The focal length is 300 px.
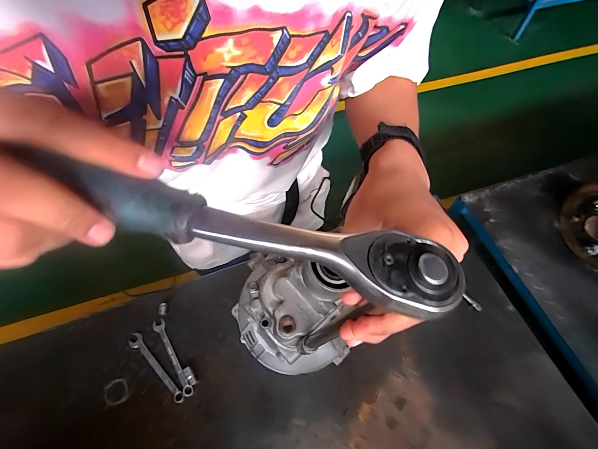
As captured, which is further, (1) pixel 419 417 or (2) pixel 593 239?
(2) pixel 593 239

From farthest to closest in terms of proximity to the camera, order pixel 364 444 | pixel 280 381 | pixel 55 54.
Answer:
pixel 280 381 > pixel 364 444 > pixel 55 54

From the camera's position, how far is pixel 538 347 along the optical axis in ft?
2.181

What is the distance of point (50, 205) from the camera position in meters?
0.128

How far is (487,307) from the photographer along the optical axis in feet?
2.384

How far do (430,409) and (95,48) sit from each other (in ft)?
2.526

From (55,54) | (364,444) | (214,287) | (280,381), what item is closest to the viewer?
(55,54)

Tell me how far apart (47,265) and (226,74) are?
0.568m

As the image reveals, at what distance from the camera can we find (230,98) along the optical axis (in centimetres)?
30.7

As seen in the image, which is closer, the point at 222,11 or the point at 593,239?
the point at 222,11

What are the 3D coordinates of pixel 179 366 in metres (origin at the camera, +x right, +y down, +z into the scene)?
(-0.267, 0.318, 0.672)

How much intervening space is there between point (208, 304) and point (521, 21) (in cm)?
252.1

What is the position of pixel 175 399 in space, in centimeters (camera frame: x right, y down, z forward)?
(-26.6, 37.5, 64.3)

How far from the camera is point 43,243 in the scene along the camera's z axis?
0.144 m

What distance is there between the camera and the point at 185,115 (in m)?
0.300

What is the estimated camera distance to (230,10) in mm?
228

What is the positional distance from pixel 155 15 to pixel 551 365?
2.950 ft

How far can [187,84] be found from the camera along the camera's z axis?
0.271 m

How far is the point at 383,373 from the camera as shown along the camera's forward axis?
0.665 m

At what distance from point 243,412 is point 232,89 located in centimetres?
64.0

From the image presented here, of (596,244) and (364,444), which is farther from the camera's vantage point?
(596,244)

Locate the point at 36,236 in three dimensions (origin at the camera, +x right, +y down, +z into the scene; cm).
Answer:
(-12.1, 0.6, 13.8)

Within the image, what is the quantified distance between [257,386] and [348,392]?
0.201 m
